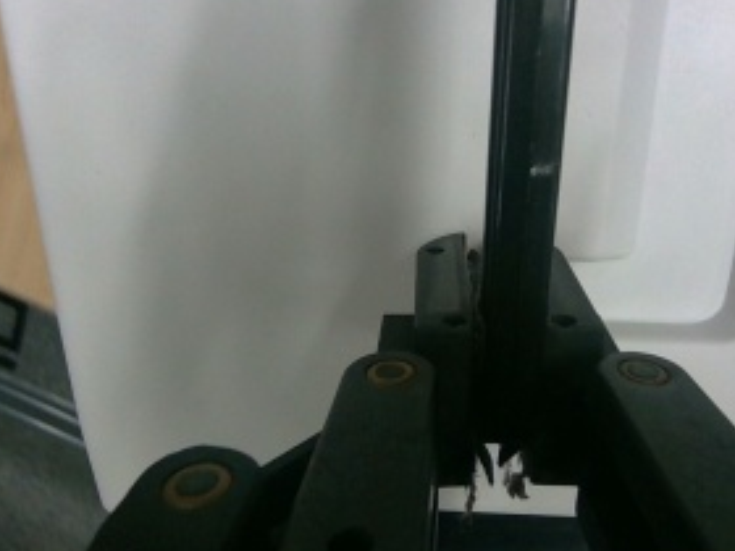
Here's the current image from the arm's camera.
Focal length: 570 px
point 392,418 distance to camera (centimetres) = 7
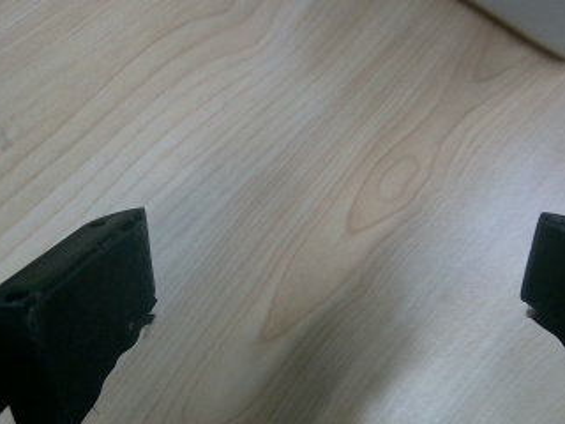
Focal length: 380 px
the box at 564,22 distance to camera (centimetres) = 16
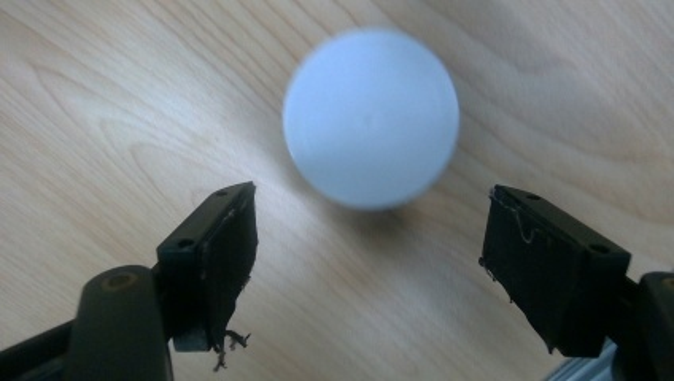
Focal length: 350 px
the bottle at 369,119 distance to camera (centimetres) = 8
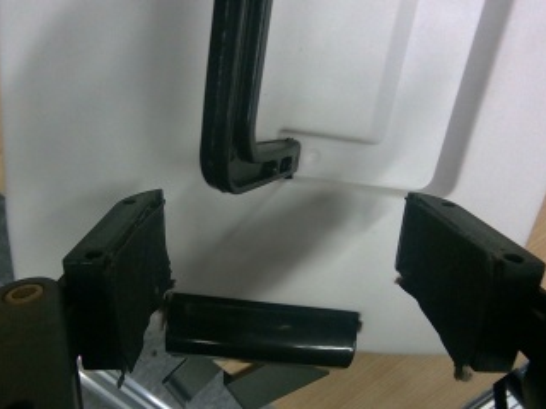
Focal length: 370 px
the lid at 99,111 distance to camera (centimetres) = 11
